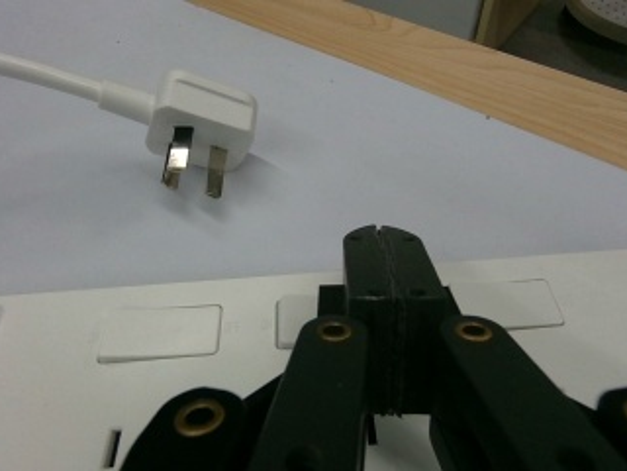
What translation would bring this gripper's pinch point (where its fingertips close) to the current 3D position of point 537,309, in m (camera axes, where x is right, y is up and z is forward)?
(0.042, -0.013, -0.005)

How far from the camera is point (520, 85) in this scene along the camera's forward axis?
0.804ft

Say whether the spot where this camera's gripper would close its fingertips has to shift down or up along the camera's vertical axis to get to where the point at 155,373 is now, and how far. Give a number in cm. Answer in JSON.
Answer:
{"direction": "down", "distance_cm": 2.7}

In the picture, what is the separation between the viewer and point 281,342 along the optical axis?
0.348ft

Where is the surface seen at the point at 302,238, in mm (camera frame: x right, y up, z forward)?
(-4, -1, 158)

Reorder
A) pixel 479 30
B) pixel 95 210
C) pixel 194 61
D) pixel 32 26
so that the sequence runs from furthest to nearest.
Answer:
pixel 479 30
pixel 32 26
pixel 194 61
pixel 95 210

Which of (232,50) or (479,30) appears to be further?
(479,30)

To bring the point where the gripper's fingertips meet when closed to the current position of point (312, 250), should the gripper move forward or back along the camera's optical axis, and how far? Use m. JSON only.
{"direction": "forward", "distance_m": 0.043}

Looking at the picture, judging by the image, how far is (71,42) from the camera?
26.0cm

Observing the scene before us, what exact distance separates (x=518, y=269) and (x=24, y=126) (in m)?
0.23

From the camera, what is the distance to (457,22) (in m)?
1.23

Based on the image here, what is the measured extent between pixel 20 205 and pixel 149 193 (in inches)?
2.03

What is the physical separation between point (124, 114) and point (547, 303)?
0.15 metres

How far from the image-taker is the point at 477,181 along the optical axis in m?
0.17

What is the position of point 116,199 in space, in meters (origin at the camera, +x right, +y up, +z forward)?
(-0.079, 0.015, 0.177)

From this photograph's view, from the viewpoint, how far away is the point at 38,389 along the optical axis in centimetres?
10.4

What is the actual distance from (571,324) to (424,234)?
0.203 feet

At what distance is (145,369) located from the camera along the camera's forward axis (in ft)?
0.34

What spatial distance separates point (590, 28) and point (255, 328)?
1.66 meters

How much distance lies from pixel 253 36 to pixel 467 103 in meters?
0.13

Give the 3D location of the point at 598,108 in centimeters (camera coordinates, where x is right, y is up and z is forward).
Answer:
(16.1, 7.1, 22.9)

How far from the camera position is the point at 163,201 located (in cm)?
17.5

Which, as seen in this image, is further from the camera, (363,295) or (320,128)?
(320,128)

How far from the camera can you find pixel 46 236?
168mm

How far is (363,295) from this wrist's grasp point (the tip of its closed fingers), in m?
0.04

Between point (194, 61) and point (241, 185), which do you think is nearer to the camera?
point (241, 185)

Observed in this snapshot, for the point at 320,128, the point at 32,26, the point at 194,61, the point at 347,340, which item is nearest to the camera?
the point at 347,340
